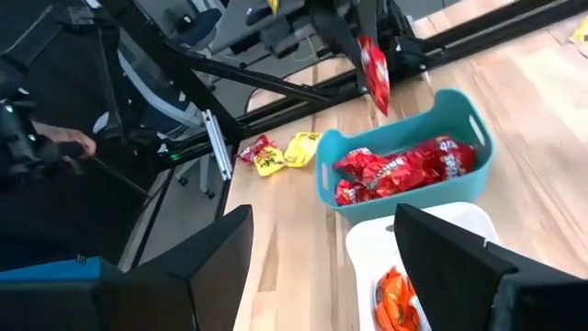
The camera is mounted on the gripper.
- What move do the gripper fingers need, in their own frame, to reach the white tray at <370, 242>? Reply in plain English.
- Estimate: 6.9 centimetres to the right, 14.3 centimetres down and 18.9 centimetres forward.
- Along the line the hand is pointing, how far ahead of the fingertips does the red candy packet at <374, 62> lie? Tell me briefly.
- Approx. 22.9 centimetres.
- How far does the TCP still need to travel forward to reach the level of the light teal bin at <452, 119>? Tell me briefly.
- Around 30.2 centimetres forward.
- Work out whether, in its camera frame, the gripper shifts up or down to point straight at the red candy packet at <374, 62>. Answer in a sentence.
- Head up to aim at the red candy packet at <374, 62>.
